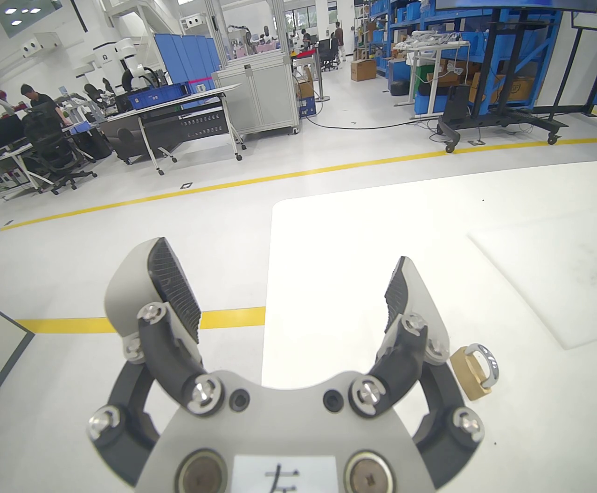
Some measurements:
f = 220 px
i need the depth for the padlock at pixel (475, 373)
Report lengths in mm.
Close to 203 mm.

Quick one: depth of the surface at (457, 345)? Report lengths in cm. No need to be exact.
25 cm or so.

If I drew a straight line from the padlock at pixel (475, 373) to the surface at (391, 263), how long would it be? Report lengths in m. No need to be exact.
Around 0.17 m, point to point.

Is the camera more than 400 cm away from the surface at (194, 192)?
No.

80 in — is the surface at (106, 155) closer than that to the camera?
No.

